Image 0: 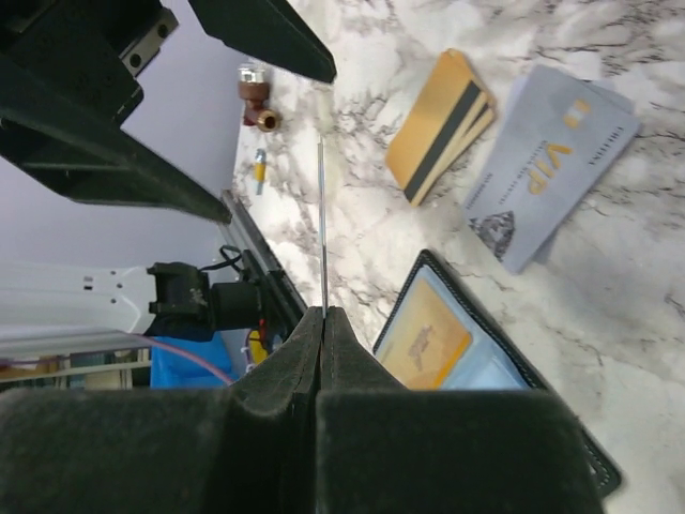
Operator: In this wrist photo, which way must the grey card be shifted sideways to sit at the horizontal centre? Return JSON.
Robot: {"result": "left"}
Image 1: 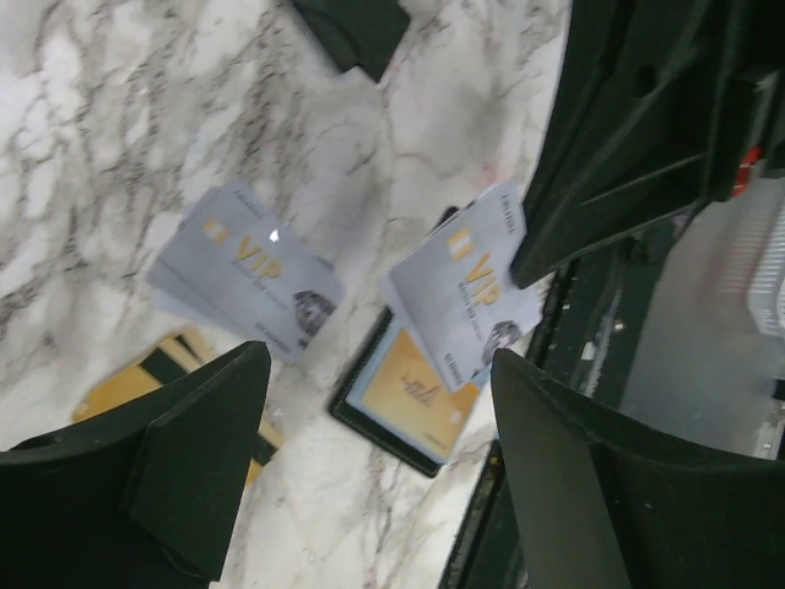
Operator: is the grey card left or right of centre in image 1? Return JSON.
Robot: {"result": "left"}
